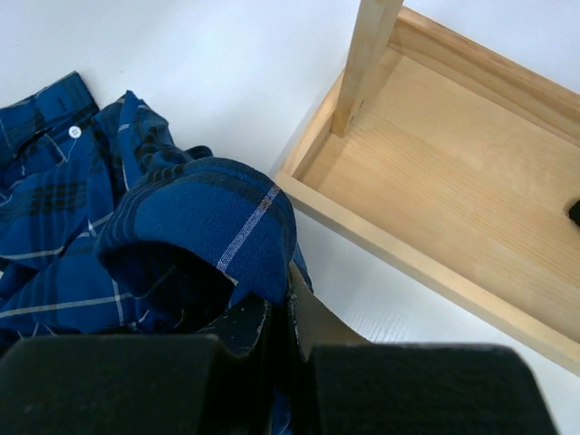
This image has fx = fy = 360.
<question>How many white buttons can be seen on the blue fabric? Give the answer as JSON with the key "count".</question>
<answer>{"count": 1}</answer>
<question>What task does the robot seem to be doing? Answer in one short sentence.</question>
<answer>The gripper seems to be picking up a piece of clothing, perhaps to put it in the wooden box.</answer>
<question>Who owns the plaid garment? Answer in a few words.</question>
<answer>Can't tell from the photo.</answer>
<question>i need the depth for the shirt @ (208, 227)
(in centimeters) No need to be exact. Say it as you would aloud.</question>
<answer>Eleven centimetres</answer>
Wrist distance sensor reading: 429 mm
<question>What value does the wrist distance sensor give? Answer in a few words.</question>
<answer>429 mm</answer>
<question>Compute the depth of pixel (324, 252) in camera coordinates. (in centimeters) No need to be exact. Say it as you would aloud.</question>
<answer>Thirty-seven centimetres</answer>
